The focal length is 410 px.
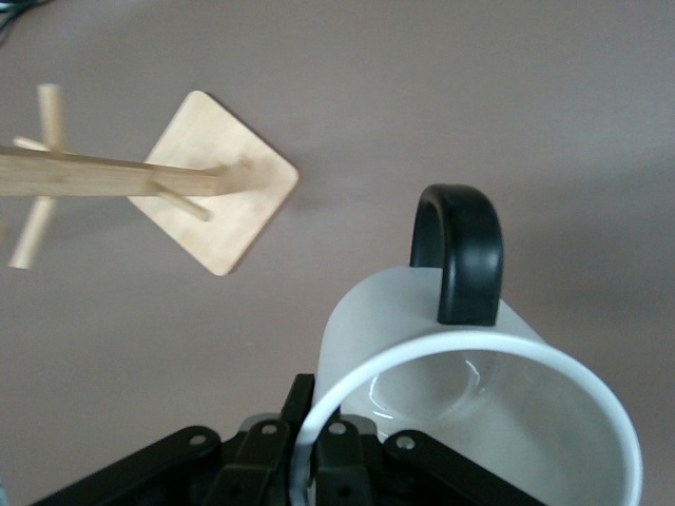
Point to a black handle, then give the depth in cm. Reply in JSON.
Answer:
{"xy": [459, 254], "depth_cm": 10.8}

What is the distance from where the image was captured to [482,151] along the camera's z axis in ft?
1.408

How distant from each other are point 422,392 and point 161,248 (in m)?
0.421

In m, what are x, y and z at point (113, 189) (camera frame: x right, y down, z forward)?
(-0.171, -0.051, 0.306)

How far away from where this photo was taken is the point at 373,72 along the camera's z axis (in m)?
0.437

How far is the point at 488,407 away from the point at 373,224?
0.300 metres

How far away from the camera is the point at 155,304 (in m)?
0.524

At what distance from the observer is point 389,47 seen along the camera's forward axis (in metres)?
0.431

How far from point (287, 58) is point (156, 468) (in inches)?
17.51

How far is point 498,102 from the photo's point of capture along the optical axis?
0.420 m

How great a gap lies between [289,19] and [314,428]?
0.455 meters

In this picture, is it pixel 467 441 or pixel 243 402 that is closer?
pixel 467 441

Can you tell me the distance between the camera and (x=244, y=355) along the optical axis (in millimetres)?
511

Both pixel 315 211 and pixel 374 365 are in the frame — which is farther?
pixel 315 211

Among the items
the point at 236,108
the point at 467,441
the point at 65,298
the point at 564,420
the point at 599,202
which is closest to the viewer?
the point at 564,420

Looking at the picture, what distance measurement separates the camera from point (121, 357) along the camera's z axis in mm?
544

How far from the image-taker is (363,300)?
15.0 cm

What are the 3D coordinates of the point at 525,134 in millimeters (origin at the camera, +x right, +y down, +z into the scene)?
(191, -127, 419)
